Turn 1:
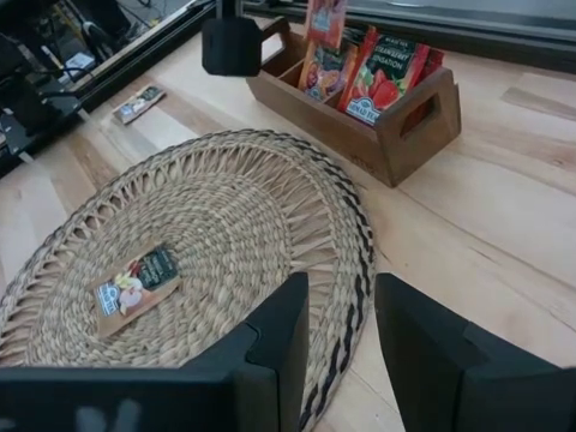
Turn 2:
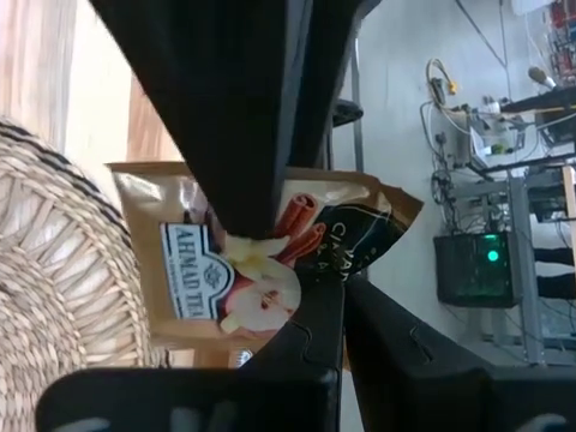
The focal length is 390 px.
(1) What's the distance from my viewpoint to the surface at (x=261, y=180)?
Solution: approximately 0.085 m
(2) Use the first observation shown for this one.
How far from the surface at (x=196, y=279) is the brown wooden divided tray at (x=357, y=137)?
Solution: approximately 0.167 m
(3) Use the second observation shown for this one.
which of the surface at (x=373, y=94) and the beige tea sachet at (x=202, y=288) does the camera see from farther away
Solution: the surface at (x=373, y=94)
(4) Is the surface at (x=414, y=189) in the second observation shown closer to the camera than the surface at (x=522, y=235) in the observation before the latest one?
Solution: nope
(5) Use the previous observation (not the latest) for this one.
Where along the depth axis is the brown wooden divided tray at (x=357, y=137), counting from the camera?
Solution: approximately 0.296 m
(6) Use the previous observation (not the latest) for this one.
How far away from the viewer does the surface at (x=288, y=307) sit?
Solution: approximately 0.082 m
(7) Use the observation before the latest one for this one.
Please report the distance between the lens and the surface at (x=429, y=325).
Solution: approximately 0.072 m
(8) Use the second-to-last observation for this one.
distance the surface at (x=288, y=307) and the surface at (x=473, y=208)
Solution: approximately 0.218 m
